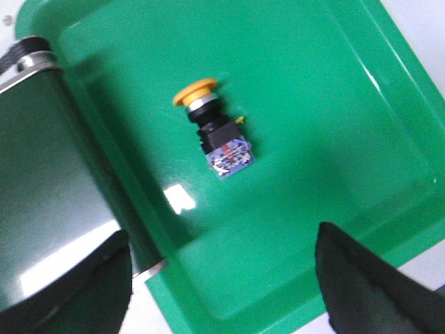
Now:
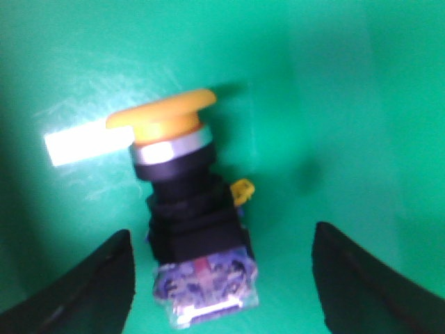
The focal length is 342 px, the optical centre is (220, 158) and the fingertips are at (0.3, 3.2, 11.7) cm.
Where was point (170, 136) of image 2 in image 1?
[200, 97]
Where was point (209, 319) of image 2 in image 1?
[235, 172]
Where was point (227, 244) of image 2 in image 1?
[233, 134]
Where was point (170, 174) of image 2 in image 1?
[202, 112]
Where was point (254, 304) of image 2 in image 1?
[253, 161]
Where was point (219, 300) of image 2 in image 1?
[237, 162]
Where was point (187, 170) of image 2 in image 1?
[209, 109]
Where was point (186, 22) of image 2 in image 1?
[196, 60]
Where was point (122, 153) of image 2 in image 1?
[182, 115]
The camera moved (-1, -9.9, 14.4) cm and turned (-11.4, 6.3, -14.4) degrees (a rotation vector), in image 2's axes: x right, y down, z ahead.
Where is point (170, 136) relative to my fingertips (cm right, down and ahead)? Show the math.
Match in image 1: (200, 97)
Lens distortion: small
With the camera's turn undone = (200, 97) rotated by (11.4, -6.3, 14.4) degrees = (186, 15)
Disparity in y = 15 - 136 = -121 px
Pixels from centre = 15 - 158 = -143 px
Depth = (focal length * move down - pixels from centre * move ahead) / disparity = (342 * (-9.9) - (-143) * 14.4) / (-121) = (-3385.8 - (-2059.2)) / (-121) = -1326.6 / (-121) = 11.0 cm
Right of the camera = (x - centre x) * depth / focal length = (170 - 220) * 11.0 / 342 = -1.6 cm
Down from the camera = (y - centre y) * depth / focal length = (136 - 158) * 11.0 / 342 = -0.7 cm
From the fingertips = (right, down, depth) - fingertips = (-1.6, -0.7, 11.0) - (0.3, 3.2, 11.7) = (-1.9, -3.9, -0.7) cm
Between the fingers? no
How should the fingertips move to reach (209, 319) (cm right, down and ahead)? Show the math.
Match in image 1: (235, 172)
Lens distortion: small
With the camera's turn undone = (235, 172) rotated by (11.4, -6.3, 14.4) degrees = (202, 103)
Disparity in y = 103 - 319 = -216 px
Pixels from centre = 103 - 158 = -55 px
Depth = (focal length * move down - pixels from centre * move ahead) / disparity = (342 * (-9.9) - (-55) * 14.4) / (-216) = (-3385.8 - (-792)) / (-216) = -2593.8 / (-216) = 12.0 cm
Right of the camera = (x - centre x) * depth / focal length = (209 - 220) * 12.0 / 342 = -0.4 cm
Down from the camera = (y - centre y) * depth / focal length = (319 - 158) * 12.0 / 342 = 5.6 cm
From the fingertips = (right, down, depth) - fingertips = (-0.4, 5.6, 12.0) - (0.3, 3.2, 11.7) = (-0.7, 2.4, 0.3) cm
Between the fingers? no
